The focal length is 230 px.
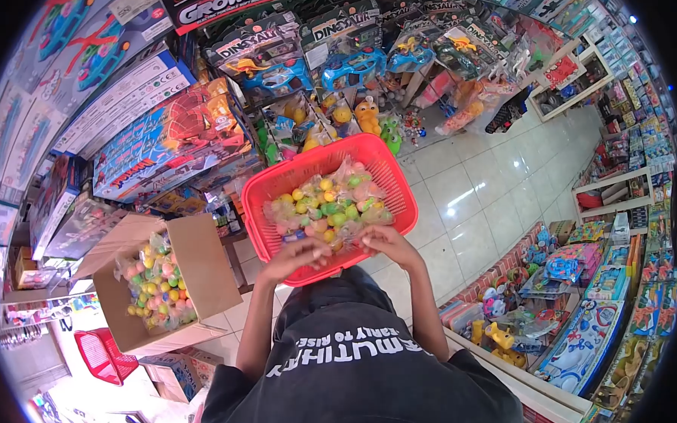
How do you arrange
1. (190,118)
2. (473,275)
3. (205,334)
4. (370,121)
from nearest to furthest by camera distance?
(190,118)
(205,334)
(370,121)
(473,275)

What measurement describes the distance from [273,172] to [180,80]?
1.063 feet

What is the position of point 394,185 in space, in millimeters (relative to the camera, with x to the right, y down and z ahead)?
(155, -73, 625)

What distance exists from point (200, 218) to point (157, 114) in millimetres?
317

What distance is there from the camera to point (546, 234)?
1.416 metres

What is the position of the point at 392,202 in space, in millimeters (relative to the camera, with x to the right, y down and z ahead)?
(158, -27, 666)

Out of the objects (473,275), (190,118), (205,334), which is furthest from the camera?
(473,275)

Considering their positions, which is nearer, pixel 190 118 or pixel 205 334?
pixel 190 118

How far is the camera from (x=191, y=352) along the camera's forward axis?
1156 mm

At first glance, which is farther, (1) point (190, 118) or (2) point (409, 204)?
(2) point (409, 204)

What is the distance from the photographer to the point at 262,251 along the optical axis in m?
0.513

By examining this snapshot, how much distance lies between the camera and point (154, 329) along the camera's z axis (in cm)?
57.9

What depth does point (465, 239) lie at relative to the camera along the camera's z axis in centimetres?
148.5

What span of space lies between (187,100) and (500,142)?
2.240 meters

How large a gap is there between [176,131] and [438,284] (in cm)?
156.1

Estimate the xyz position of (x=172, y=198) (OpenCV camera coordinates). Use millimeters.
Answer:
(-542, -45, 622)

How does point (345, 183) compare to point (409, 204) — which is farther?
point (345, 183)

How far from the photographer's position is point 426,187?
4.923 feet

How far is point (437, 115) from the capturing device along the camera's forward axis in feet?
5.014

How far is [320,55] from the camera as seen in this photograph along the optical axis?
389 millimetres

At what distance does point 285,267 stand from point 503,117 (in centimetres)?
166.4

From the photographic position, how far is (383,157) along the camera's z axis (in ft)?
1.989

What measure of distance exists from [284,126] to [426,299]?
66.3cm
